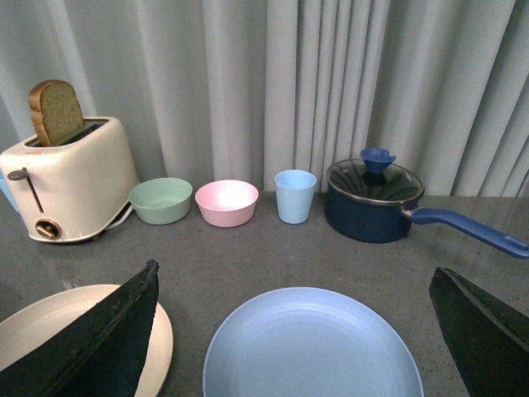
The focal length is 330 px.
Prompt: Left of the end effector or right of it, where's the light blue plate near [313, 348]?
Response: right

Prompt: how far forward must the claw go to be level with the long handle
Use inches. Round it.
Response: 12

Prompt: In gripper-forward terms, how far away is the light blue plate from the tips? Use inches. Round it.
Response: 7

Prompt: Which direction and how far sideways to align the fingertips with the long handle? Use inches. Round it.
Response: 11 right

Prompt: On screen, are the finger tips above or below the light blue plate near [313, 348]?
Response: above

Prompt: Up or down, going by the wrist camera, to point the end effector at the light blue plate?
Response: down

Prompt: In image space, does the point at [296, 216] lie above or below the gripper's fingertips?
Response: above

